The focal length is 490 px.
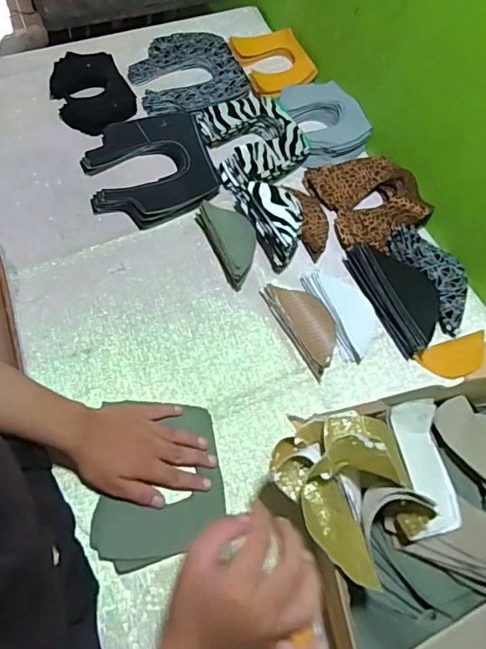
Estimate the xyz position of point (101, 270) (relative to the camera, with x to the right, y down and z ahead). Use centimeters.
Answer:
(-19.3, -7.6, 65.5)

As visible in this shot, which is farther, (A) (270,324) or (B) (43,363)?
(A) (270,324)

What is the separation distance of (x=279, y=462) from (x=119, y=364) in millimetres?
230

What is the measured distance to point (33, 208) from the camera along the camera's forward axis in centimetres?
66.3

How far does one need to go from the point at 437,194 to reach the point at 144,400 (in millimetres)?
505

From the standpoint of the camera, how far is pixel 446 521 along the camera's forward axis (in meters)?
0.580

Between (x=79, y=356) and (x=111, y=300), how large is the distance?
8.1 cm

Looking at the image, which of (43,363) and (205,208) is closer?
(43,363)

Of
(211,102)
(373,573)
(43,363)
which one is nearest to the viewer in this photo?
(373,573)

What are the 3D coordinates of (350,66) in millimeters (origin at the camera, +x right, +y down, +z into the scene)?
(180, -423, 761)

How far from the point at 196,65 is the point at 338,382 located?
0.575 m

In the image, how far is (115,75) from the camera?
741mm

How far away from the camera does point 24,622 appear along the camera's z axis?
287mm

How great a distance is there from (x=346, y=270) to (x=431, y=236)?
0.150 meters

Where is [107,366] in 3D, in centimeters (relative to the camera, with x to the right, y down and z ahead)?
(-16.8, 4.5, 61.7)

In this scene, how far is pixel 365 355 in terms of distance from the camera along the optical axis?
2.251 ft

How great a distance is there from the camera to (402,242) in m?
0.724

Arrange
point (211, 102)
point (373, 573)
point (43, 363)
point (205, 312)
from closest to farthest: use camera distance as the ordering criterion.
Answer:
1. point (373, 573)
2. point (43, 363)
3. point (205, 312)
4. point (211, 102)

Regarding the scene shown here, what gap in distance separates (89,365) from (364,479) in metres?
0.322

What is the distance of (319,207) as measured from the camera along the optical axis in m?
0.734

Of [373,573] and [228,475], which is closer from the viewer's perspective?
[373,573]

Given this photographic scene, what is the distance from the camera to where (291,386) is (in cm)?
65.7

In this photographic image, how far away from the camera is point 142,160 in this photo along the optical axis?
723 millimetres
